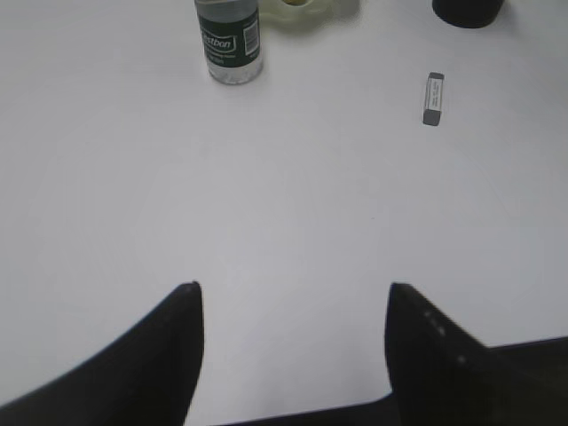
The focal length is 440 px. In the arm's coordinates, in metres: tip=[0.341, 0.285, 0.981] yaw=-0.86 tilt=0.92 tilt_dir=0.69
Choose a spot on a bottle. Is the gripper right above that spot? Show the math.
Bottle: pixel (227, 21)
Where the gripper would land: (279, 411)
Gap right in the image: about -0.054 m
Gap up in the image: about 0.311 m
Image right, in the arm's axes = (cos(yaw), sin(yaw)) = (cos(-0.86), sin(-0.86)) = (0.652, -0.758)
Image up, in the arm's axes = (-sin(yaw), cos(yaw)) = (0.758, 0.652)
Move = gap right * image right + gap up * image up = -0.054 * (0.652, -0.758) + 0.311 * (0.758, 0.652) = (0.201, 0.244) m
Goal = tip + move = (0.341, 0.285) + (0.201, 0.244) = (0.542, 0.529) m
Distance to move = sqrt(0.201^2 + 0.244^2) = 0.316 m
Lined up (within 0.02 m)? 0.316 >= 0.02, so no
